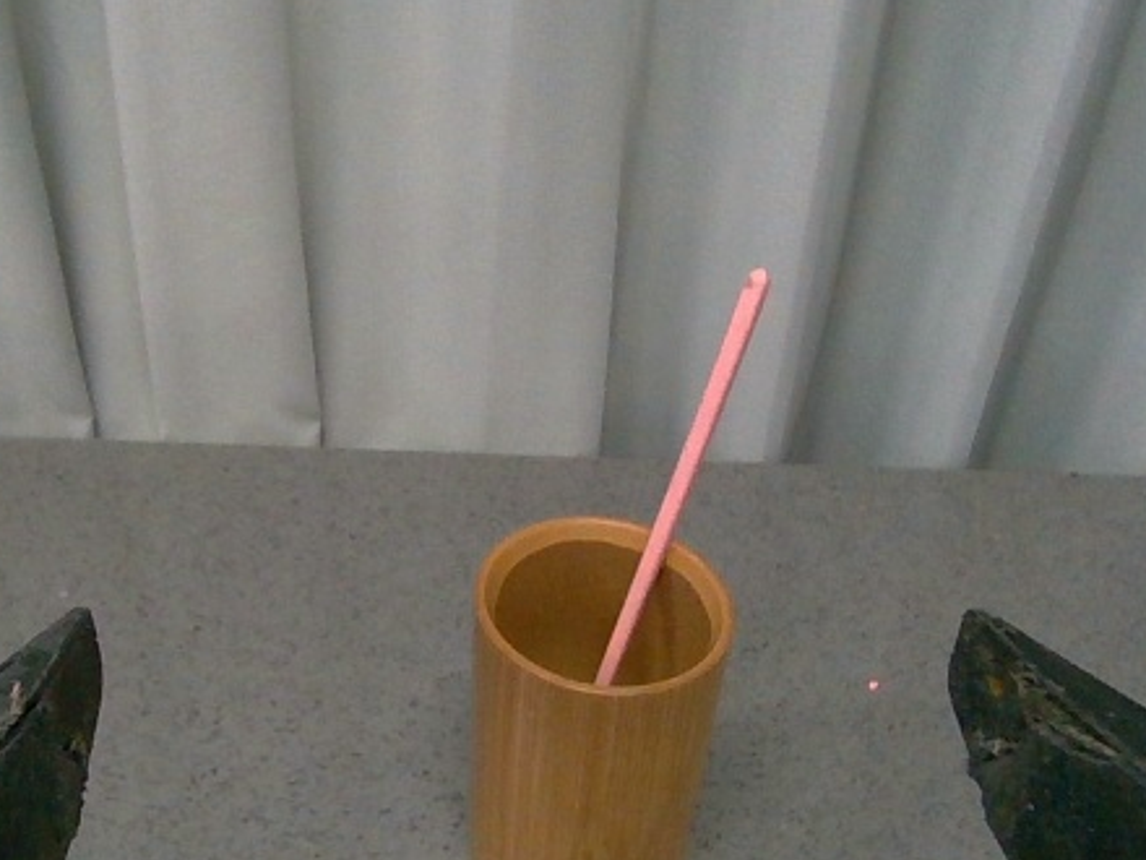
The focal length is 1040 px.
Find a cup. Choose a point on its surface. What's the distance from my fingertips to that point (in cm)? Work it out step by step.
Where the fingertips would meet: pixel (501, 636), depth ≈ 10.0 cm
Cup: pixel (589, 770), depth ≈ 31.3 cm
Forward = object depth - fingertip depth = 31.3 - 10.0 = 21.3 cm
Right of the fingertips ≈ 4.3 cm
Down from the fingertips ≈ 8.8 cm
Straight-line distance = sqrt(forward^2 + right^2 + down^2) = sqrt(21.3^2 + 4.3^2 + 8.8^2) = 23.4 cm
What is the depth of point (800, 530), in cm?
56.6
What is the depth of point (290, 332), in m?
0.60
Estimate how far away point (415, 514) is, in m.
0.58
